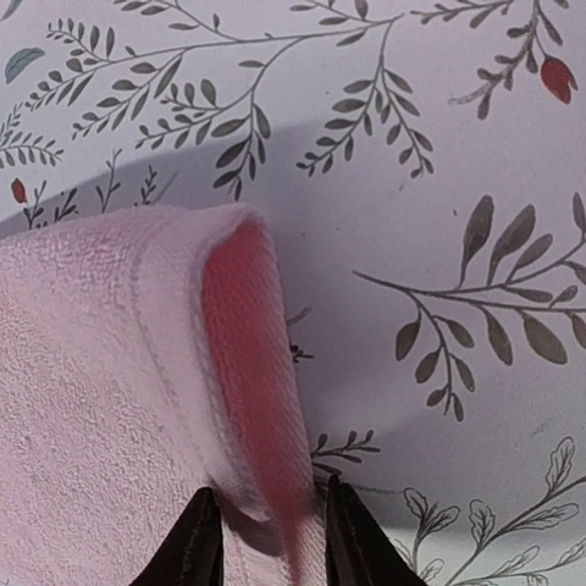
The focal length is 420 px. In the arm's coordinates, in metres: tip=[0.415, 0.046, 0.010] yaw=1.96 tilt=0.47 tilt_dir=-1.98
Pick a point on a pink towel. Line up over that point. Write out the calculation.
Pink towel: at (90, 371)
Spot straight below the gripper: (273, 503)
Offset right in the image ≈ -0.048 m
Offset up in the image ≈ 0.031 m
Image right, in the arm's axes = (cos(yaw), sin(yaw)) = (cos(1.96), sin(1.96)) = (-0.379, 0.925)
Image up, in the arm's axes = (-sin(yaw), cos(yaw)) = (-0.925, -0.379)
Move = offset right · image right + offset up · image up = -0.048 · (-0.379, 0.925) + 0.031 · (-0.925, -0.379) = (-0.010, -0.056) m
Goal = tip + move = (0.415, 0.046) + (-0.010, -0.056) = (0.405, -0.010) m
Distance to move = √((-0.010)² + (-0.056)²) = 0.057 m
Lined up already (within 0.02 m)? 0.057 ≥ 0.02, so no
